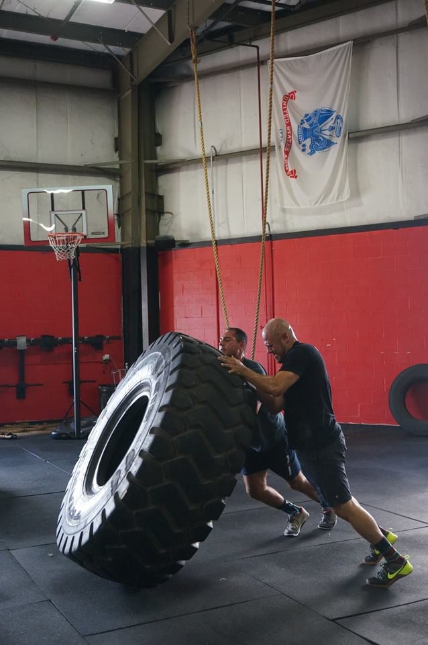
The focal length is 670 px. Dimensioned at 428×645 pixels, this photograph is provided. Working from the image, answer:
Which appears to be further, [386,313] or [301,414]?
[386,313]

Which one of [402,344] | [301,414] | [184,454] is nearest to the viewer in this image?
[184,454]

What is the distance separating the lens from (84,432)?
8742 mm

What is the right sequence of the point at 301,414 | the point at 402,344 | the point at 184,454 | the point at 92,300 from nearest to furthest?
the point at 184,454
the point at 301,414
the point at 402,344
the point at 92,300

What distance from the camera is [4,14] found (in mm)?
8836

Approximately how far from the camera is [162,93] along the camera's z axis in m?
10.5

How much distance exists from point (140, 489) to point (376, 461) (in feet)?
13.5

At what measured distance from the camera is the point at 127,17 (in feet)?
30.2

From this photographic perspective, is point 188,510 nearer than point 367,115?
Yes

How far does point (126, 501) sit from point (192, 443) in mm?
392

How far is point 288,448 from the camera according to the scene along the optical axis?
418cm

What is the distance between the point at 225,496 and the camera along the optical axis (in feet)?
10.3

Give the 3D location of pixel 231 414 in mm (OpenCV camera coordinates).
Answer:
(85, 440, 3209)

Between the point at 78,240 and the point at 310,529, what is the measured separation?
17.8 feet

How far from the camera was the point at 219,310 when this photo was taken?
9.77 metres

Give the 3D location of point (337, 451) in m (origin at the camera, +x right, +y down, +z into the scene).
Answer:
(0.66, 0.70, 3.60)

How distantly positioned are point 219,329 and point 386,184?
3108 millimetres

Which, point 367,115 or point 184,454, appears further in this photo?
point 367,115

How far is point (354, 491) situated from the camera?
543cm

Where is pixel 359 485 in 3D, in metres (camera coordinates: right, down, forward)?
(1.23, 1.37, 5.64)

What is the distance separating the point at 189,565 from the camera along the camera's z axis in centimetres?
378

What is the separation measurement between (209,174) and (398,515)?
21.6 ft

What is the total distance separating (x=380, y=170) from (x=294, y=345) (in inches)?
221
